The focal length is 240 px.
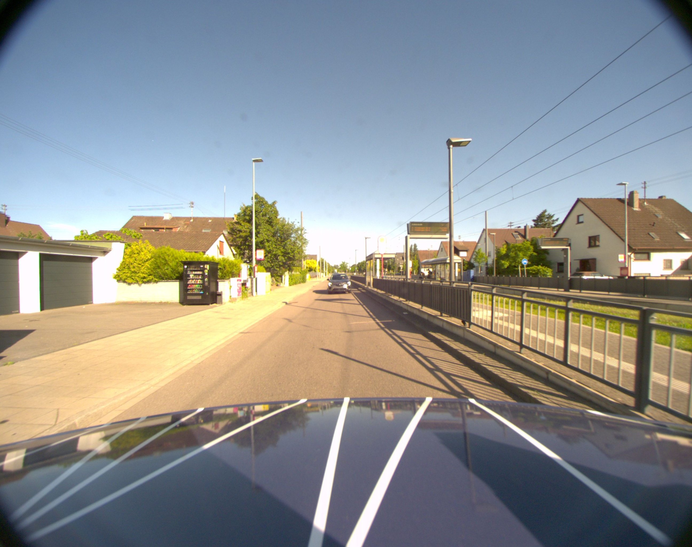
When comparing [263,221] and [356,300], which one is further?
[263,221]

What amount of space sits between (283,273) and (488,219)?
3162 centimetres

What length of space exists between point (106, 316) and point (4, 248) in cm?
334

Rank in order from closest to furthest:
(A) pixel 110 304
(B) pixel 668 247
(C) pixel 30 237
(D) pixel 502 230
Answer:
1. (A) pixel 110 304
2. (B) pixel 668 247
3. (C) pixel 30 237
4. (D) pixel 502 230

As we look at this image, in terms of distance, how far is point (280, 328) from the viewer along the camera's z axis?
7.78 m

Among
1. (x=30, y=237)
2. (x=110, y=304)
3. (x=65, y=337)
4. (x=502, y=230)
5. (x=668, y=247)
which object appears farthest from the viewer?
(x=502, y=230)

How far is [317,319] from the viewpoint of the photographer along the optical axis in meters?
9.10

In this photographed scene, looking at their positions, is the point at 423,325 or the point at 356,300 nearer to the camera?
the point at 423,325

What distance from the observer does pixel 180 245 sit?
20.0m

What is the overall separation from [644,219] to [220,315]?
41.5 metres

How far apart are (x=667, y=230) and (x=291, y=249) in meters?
38.9

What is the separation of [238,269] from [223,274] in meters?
0.89

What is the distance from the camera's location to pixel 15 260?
8.18 metres

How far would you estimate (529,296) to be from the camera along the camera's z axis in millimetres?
14239

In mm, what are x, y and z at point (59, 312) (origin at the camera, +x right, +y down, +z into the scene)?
(-11105, 1386, 9371)

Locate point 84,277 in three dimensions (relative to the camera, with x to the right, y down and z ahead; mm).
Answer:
(-11494, 79, 10620)

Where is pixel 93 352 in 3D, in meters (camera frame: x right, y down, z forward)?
(-5.25, 1.57, 5.02)

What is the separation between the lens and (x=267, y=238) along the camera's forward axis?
2267 centimetres

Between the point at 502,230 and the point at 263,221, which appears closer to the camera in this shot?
the point at 263,221

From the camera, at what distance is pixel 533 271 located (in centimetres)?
2874

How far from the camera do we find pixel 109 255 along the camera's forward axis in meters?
11.2

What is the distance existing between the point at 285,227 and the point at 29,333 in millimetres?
19081

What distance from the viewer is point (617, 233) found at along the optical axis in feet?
80.9
